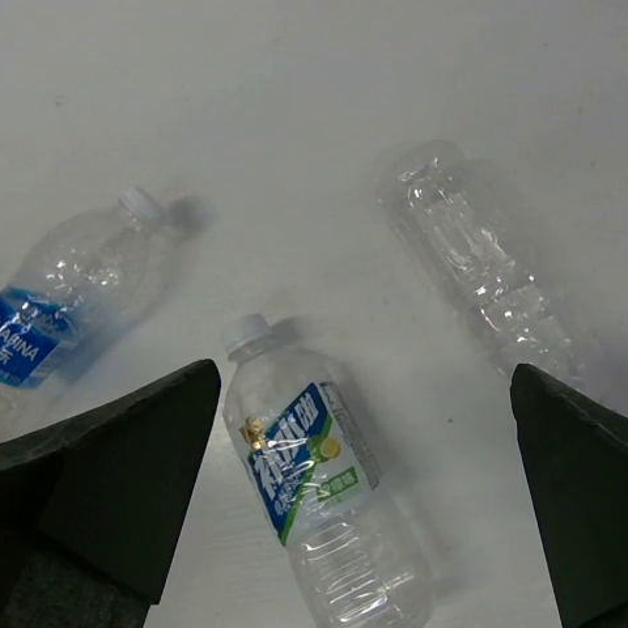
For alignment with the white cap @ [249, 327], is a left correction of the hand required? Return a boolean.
true
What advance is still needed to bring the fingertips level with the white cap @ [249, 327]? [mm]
108 millimetres
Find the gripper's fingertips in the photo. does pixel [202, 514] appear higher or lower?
lower
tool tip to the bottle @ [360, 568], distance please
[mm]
165 millimetres
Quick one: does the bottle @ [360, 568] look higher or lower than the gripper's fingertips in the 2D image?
lower
